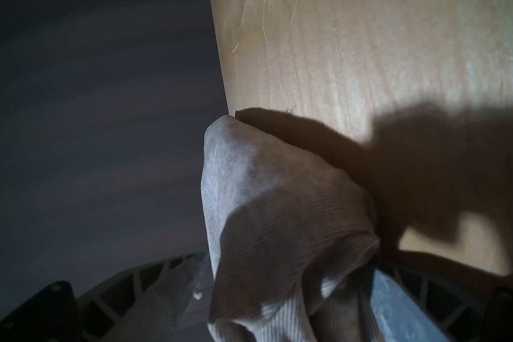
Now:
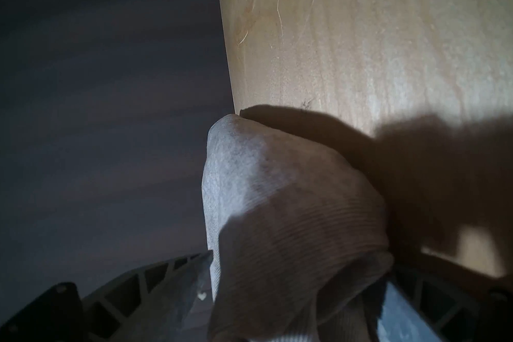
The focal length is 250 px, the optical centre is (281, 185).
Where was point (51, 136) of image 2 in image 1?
[51, 140]
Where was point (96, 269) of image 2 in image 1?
[97, 269]
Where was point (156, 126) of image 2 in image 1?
[154, 128]
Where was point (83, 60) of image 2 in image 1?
[81, 65]
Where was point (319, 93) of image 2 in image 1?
[298, 102]
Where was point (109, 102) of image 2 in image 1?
[107, 106]
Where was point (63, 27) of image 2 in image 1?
[61, 33]
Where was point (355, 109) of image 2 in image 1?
[325, 117]
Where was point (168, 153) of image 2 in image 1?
[166, 155]
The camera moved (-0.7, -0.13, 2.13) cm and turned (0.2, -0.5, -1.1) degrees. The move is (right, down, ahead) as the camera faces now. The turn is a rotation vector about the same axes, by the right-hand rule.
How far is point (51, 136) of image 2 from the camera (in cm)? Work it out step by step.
Match in image 1: (51, 140)
Lens distortion: too large to triangulate
Depth by eye ≈ 61.5 cm
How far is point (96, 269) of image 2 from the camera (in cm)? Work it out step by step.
Match in image 1: (97, 269)
Lens distortion: too large to triangulate
Depth by eye ≈ 78.0 cm
